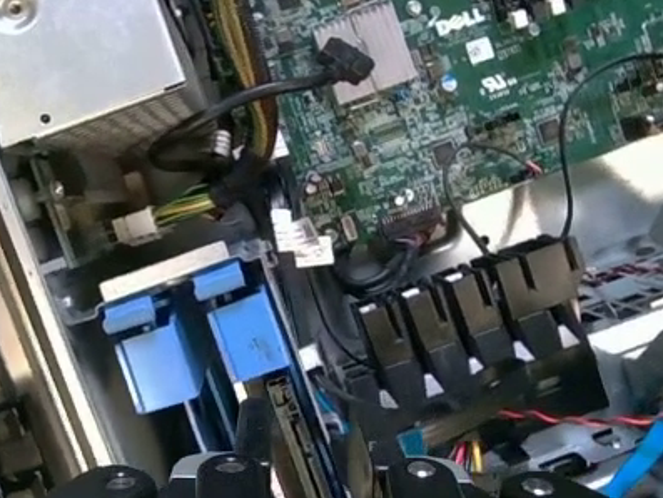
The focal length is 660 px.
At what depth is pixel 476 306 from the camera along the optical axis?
296 mm

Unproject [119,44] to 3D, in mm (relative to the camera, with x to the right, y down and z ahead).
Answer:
(-66, -64, 198)

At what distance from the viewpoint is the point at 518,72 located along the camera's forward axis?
36.7 cm

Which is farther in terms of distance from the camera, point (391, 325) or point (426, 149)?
point (426, 149)

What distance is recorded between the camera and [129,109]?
0.685ft

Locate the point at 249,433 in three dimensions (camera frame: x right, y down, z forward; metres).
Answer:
(-0.016, 0.036, 0.130)

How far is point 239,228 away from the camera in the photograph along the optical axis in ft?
1.007

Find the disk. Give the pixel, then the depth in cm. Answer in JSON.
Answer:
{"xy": [296, 457], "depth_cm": 23.1}

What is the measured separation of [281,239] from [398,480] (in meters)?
0.194

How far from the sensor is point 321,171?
1.177 feet

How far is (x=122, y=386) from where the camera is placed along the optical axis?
22.8cm

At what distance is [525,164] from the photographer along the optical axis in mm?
355

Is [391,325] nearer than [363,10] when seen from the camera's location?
Yes

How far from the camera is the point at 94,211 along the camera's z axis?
257mm

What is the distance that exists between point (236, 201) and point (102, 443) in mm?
124

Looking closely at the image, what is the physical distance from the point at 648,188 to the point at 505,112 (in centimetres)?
10.2

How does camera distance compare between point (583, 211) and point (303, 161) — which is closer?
point (303, 161)

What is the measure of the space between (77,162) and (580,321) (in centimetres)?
22.1
